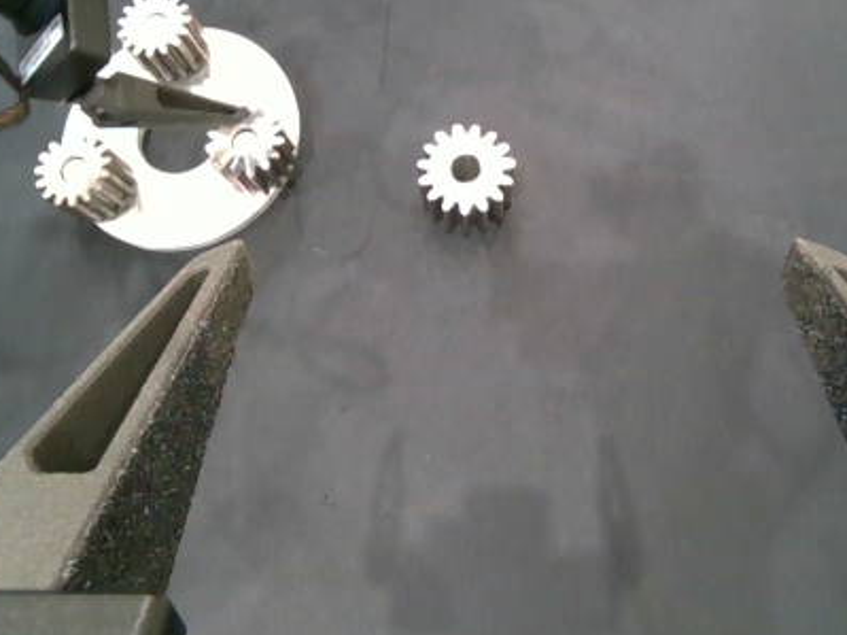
1. In the wrist camera's frame, what's the left/right, up/down and forward/back translation from the small gear near [465, 166] to the smaller gear near [88, 185]? Report lengths in inches.
Left by 7.9 in, down by 0.4 in, forward by 0.1 in
2. With the white disc as the goal, is the required motion of the small gear near [465, 166] to the left or to the right in the image?
Left
3. Would you say the small gear near [465, 166] is narrower than 1.1 in? (Y/N)
N
